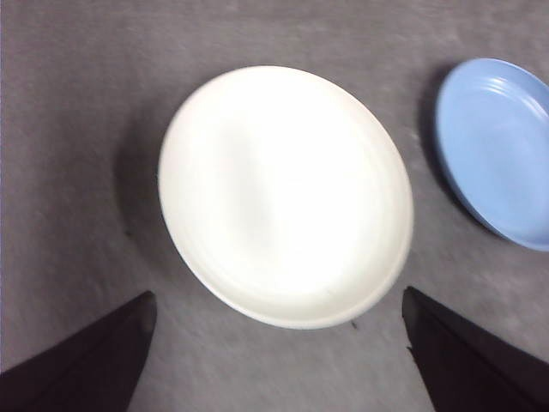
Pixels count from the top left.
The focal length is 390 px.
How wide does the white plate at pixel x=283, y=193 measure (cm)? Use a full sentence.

The width of the white plate at pixel x=283, y=193 is 20.7 cm.

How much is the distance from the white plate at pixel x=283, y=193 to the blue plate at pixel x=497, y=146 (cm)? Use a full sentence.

The distance separating the white plate at pixel x=283, y=193 and the blue plate at pixel x=497, y=146 is roughly 24.7 cm.

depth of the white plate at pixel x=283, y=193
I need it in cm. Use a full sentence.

From where the picture was taken, the white plate at pixel x=283, y=193 is about 31.9 cm away.

